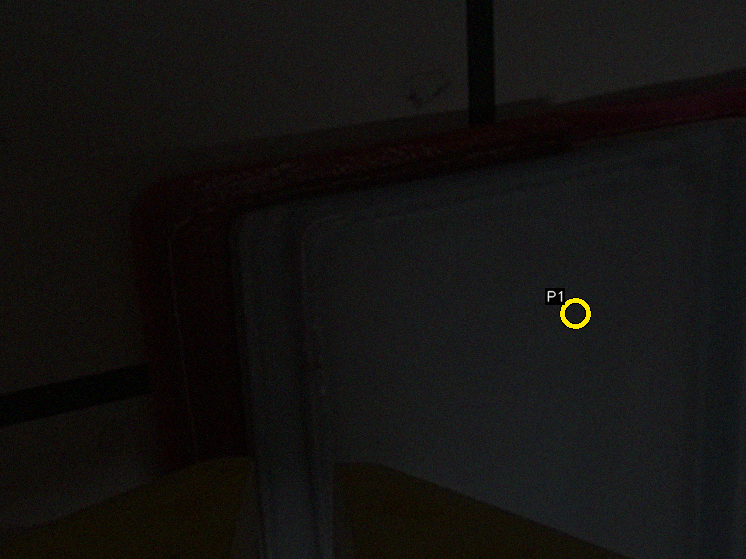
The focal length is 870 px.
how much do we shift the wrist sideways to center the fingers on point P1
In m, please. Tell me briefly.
0.037 meters to the right, approximately.

